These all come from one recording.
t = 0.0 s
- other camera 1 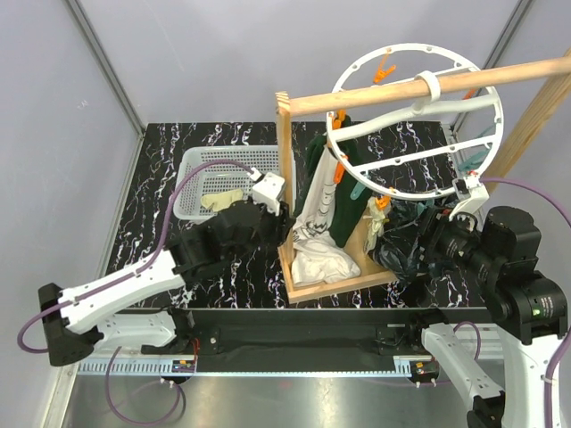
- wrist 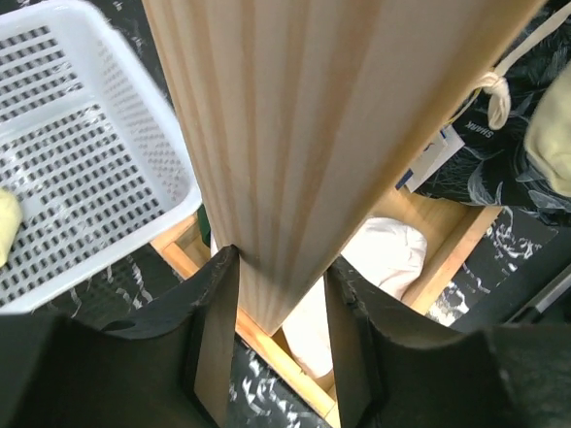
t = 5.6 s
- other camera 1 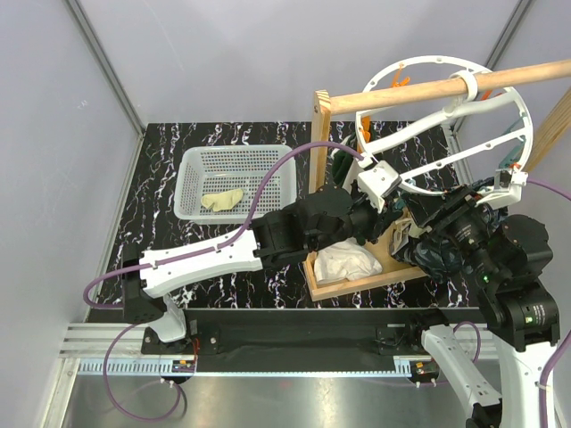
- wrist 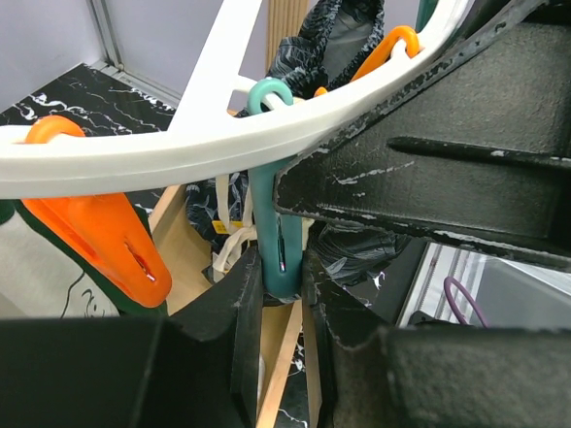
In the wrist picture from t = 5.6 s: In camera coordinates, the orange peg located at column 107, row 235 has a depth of 12.0 centimeters.
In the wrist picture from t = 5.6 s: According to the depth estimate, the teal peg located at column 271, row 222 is 12.3 centimeters from the camera.
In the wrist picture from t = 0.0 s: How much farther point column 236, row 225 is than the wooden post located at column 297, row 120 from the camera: 6.6 centimeters.
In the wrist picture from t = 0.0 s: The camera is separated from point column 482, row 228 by 40.3 centimeters.
